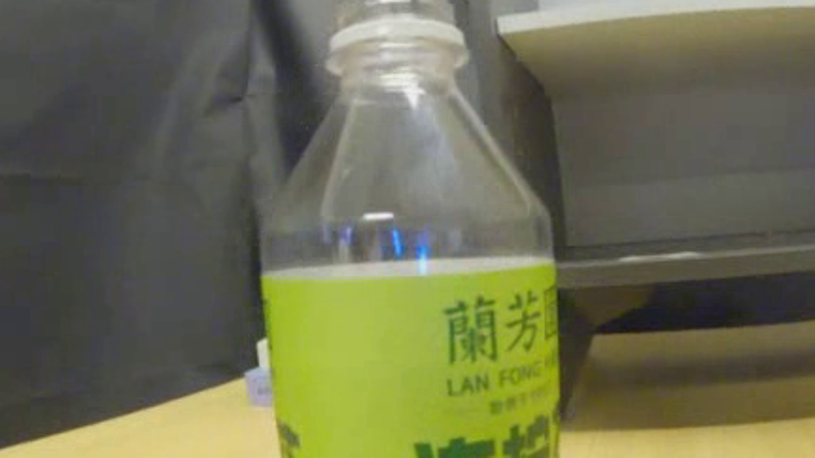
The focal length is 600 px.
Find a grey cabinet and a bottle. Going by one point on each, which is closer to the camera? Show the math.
Grey cabinet: at (708, 23), depth: about 37.4 cm
Bottle: at (415, 440), depth: about 9.7 cm
Compare the depths: 9.7 < 37.4
Answer: bottle
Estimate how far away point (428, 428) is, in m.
0.097
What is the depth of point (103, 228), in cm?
84.9
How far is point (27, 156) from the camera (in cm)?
75.1
